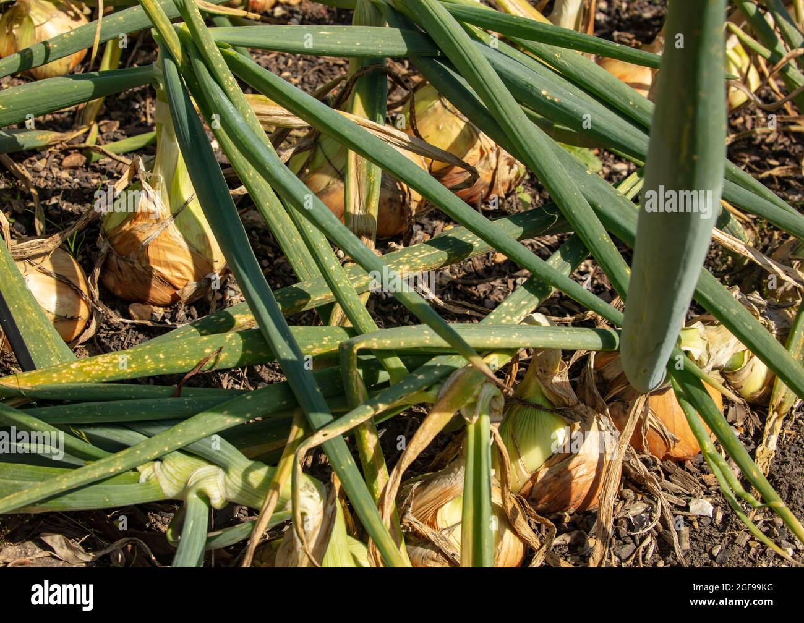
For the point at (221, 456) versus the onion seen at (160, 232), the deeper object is the onion seen at (160, 232).
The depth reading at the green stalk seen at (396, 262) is 59 cm.
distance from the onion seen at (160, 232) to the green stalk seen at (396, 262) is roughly 16 cm
